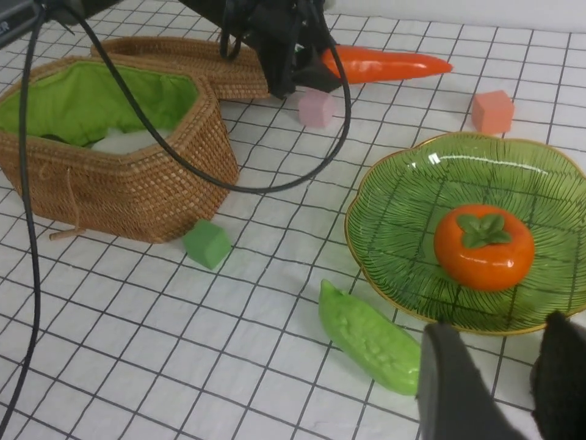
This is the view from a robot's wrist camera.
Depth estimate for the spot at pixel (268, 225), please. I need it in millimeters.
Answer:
About 630 millimeters.
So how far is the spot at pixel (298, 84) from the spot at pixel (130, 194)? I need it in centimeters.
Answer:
About 20.4 centimeters.
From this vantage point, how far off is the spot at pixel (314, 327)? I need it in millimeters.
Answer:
About 533 millimeters.
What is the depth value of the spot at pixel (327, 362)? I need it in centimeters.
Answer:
About 50.7 centimeters.
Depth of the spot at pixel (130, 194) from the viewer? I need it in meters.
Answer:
About 0.570 meters.
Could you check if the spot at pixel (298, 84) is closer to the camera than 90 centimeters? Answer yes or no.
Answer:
Yes.
